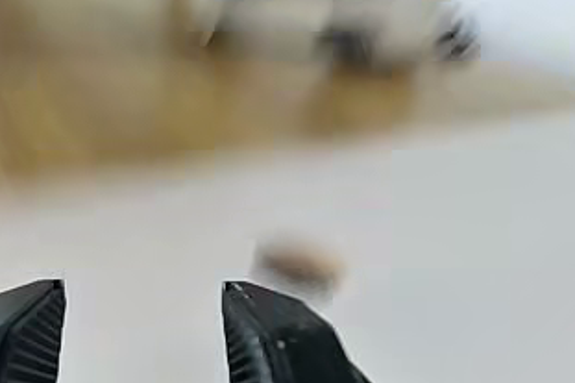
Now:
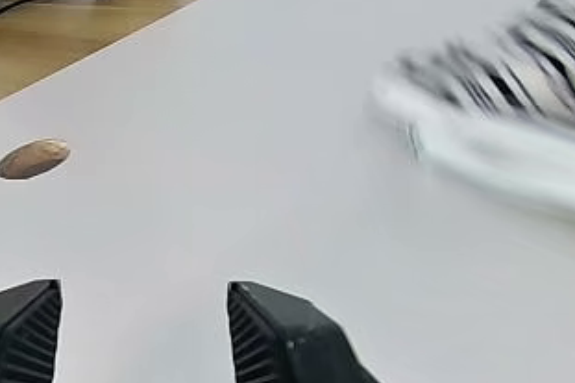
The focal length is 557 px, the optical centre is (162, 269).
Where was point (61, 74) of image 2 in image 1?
[303, 166]
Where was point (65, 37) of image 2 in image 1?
[298, 117]
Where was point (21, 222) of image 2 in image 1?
hidden
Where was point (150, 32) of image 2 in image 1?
[402, 151]
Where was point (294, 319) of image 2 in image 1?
on the gripper
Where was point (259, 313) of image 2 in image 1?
on the gripper
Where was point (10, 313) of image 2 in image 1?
on the gripper
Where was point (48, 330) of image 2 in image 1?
on the gripper
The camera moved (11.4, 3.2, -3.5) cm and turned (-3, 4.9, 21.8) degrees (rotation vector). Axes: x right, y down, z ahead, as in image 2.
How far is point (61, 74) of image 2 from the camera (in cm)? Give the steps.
In image 1: (303, 166)
Lens distortion: small
Corrected for the turn = (303, 166) rotated by (3, -4.9, -21.8) degrees = (203, 102)
Parallax in x = 203 − 61 = 142 px
Pixels from centre = 203 − 162 = 41 px
Depth = (focal length × move right − pixels from centre × move ahead) / parallax = (557 × 11.4 − 41 × (-3.5)) / 142 = (6349.8 − (-143.5)) / 142 = 6493.3 / 142 = 45.7 cm
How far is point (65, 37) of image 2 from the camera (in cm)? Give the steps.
In image 1: (298, 117)
Lens distortion: small
Corrected for the turn = (298, 117) rotated by (3, -4.9, -21.8) degrees = (180, 57)
Parallax in x = 180 − 65 = 115 px
Pixels from centre = 180 − 162 = 18 px
Depth = (focal length × move right − pixels from centre × move ahead) / parallax = (557 × 11.4 − 18 × (-3.5)) / 115 = (6349.8 − (-63)) / 115 = 6412.8 / 115 = 55.8 cm
